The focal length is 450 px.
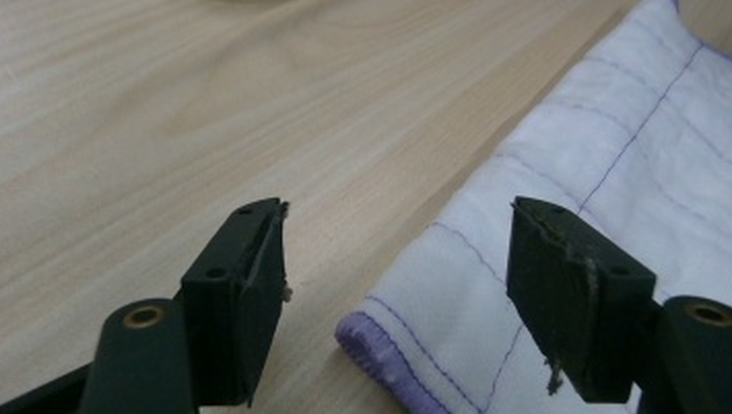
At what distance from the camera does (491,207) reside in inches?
5.61

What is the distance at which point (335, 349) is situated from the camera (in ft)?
0.400

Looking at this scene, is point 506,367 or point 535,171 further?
point 535,171

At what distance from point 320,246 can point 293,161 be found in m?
0.033

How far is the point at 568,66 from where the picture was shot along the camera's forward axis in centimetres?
22.1

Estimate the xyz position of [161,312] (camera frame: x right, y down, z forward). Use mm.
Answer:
(-30, 15, 66)

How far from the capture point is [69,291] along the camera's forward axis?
0.377 feet

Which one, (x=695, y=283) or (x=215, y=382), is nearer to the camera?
(x=215, y=382)

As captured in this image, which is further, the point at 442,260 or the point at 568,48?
the point at 568,48

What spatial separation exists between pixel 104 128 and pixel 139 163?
0.060 ft

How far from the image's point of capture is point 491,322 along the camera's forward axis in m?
0.130

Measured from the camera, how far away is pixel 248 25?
0.186 metres

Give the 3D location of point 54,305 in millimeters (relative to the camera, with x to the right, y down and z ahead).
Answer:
(-79, 25, 112)

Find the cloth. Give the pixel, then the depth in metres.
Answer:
(638,198), 0.168 metres

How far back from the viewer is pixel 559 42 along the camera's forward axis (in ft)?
0.761

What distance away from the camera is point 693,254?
0.164 metres

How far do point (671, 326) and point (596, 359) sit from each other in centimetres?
1.3

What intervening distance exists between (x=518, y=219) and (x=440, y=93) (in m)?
0.107
